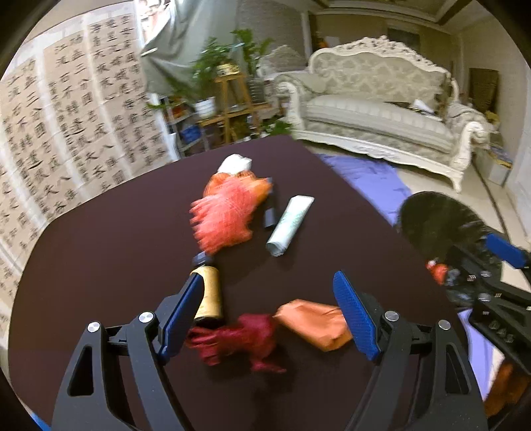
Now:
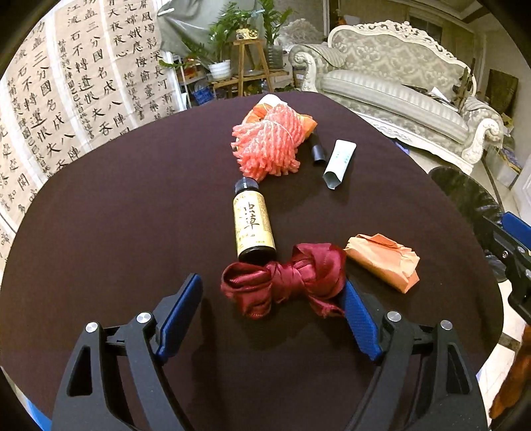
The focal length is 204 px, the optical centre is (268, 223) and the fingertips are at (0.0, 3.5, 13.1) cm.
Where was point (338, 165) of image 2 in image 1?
[283, 232]
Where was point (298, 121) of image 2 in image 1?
[248, 192]
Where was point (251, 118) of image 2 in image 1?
[211, 187]
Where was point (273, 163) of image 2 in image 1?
[224, 238]
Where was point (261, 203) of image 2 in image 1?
[212, 277]
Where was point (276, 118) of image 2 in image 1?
[226, 194]
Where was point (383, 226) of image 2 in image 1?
[324, 288]
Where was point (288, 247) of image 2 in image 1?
[234, 315]
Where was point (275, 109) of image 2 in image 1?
[227, 183]
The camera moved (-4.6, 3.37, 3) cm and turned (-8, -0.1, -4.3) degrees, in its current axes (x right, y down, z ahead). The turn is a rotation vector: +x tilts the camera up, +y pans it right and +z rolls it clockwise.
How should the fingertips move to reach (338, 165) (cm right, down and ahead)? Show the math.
In image 1: (283, 232)
Lens distortion: too large to triangulate
Estimated depth ~ 16.8 cm
Right of the camera ~ 6.2 cm
Down from the camera ~ -5.1 cm
Offset = (right, down, depth) - fingertips = (6.2, -5.1, 16.8) - (0.0, 3.5, 13.1) = (6.2, -8.6, 3.7) cm
Between the fingers? no
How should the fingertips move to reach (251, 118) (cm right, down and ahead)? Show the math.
In image 1: (211, 187)
Lens distortion: noticeable, but triangulation still works here
Corrected for the turn = (211, 187) rotated by (8, 0.1, 4.3) degrees = (213, 152)
Disparity in x = 213 - 251 = -38 px
Pixels from centre = 213 - 268 = -55 px
Depth = (focal length * move right - pixels from centre * move ahead) / disparity = (204 * (-4.6) - (-55) * 3) / (-38) = (-938.4 - (-165)) / (-38) = -773.4 / (-38) = 20.4 cm
Right of the camera ~ -1.9 cm
Down from the camera ~ -11.8 cm
Offset = (right, down, depth) - fingertips = (-1.9, -11.8, 20.4) - (0.0, 3.5, 13.1) = (-1.9, -15.3, 7.3) cm
Between the fingers? no
